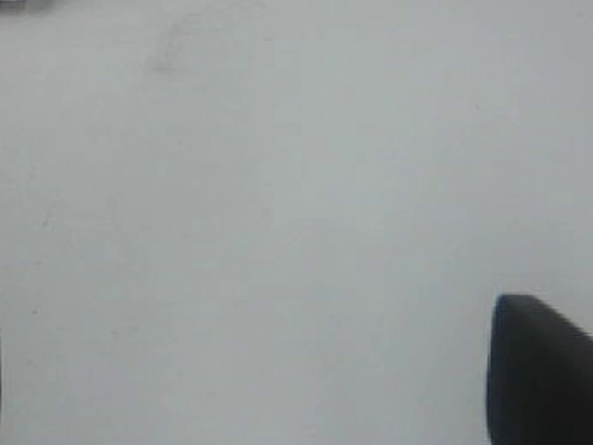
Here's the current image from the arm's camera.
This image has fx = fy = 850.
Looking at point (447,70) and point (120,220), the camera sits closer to point (120,220).
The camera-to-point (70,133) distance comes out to eighteen inches.
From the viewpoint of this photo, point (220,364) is fifteen inches away.
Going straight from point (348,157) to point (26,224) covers seven inches.
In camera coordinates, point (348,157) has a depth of eighteen inches.
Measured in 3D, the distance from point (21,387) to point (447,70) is twelve inches.
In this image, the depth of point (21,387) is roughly fifteen inches.
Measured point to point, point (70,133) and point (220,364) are six inches apart.
